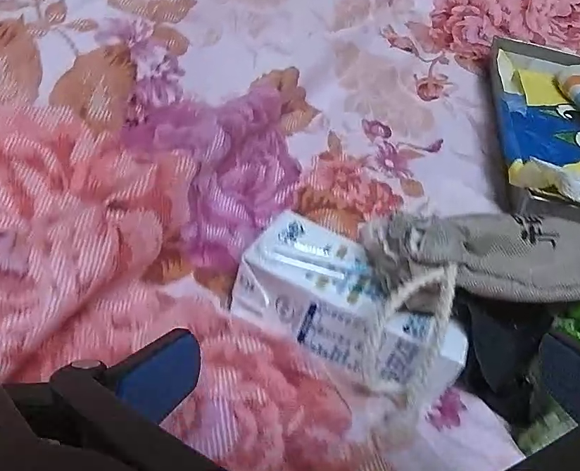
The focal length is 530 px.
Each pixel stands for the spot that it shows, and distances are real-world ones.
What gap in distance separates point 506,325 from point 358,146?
0.547 ft

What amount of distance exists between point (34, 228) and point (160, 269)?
0.069 meters

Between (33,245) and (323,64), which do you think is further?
(323,64)

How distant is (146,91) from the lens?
0.279m

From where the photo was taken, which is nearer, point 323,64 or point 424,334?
point 424,334

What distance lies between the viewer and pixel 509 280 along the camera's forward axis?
0.717 feet

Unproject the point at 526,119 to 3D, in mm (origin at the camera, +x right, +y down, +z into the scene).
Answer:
(211, -104, 432)

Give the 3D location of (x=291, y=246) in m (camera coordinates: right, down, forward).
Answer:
(0.001, 0.005, 0.253)

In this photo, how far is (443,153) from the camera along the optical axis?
368 millimetres

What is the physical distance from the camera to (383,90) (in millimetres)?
403

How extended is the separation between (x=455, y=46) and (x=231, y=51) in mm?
278

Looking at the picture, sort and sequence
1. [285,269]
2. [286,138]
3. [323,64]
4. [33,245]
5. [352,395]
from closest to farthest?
[33,245], [352,395], [285,269], [286,138], [323,64]

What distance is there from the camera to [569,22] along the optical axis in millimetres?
536

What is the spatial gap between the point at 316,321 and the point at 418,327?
0.046 meters

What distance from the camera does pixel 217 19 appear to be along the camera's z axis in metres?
0.345

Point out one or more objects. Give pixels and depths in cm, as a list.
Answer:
- floral quilt (116, 115): 25.7 cm
- white carton (322, 298): 23.2 cm

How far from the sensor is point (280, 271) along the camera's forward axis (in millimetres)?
239

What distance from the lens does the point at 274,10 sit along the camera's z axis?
1.306 feet
